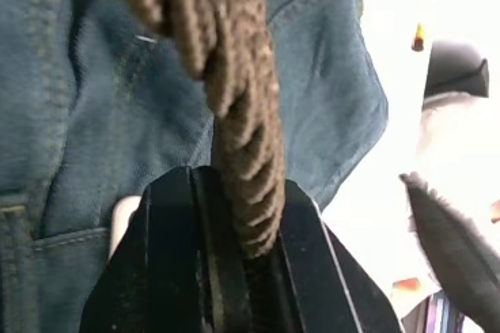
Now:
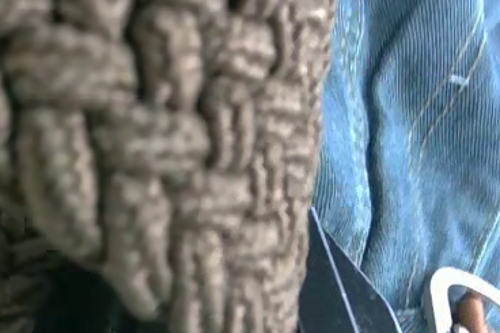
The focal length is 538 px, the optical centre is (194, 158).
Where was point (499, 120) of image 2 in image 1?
hidden
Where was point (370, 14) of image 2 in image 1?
out of view
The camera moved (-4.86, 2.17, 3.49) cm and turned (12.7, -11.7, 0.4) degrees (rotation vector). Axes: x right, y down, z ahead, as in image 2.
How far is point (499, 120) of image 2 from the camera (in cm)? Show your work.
Same point in image 1: hidden, so can't triangulate
Depth ~ 16.5 cm
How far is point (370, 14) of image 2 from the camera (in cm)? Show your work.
Same point in image 1: out of view, so can't triangulate
Depth ~ 13.4 cm
